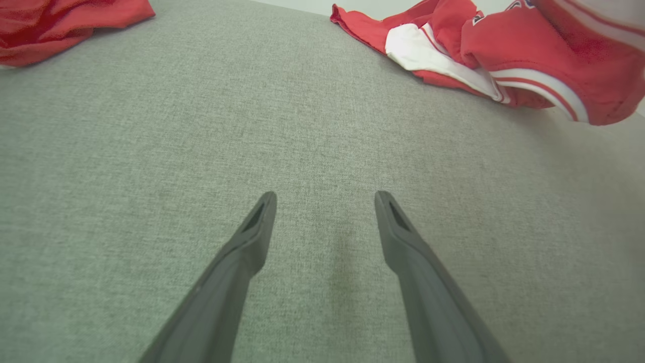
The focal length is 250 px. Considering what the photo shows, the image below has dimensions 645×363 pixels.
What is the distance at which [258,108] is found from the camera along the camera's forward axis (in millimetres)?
176

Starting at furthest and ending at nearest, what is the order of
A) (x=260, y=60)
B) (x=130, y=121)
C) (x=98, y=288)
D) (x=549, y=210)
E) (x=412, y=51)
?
(x=412, y=51), (x=260, y=60), (x=549, y=210), (x=130, y=121), (x=98, y=288)

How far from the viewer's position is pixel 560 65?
201mm

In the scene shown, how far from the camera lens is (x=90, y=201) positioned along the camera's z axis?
12.3 cm

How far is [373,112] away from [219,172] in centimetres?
12.6

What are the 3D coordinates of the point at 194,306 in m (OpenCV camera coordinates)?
(-0.033, 0.029, 0.061)

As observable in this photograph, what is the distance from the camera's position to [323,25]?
0.30 meters

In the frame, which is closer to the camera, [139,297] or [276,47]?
[139,297]

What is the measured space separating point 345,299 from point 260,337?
0.145ft

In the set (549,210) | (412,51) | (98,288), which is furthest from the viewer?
(412,51)

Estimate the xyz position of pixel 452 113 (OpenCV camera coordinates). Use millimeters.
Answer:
(117, -72, 218)

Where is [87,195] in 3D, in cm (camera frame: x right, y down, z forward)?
(-12.6, 0.1, 12.4)

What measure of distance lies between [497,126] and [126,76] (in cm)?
31.1

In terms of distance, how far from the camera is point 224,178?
14.3 centimetres

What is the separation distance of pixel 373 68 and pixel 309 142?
13.0 cm

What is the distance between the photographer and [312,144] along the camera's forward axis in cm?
16.7

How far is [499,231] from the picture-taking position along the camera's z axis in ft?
0.53

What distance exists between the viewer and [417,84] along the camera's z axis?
0.24 meters

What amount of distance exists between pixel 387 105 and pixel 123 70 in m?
0.21

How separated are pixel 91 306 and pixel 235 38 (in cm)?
24.0

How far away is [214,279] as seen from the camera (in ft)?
0.22

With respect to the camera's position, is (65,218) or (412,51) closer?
(65,218)

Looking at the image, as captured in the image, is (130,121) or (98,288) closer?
(98,288)
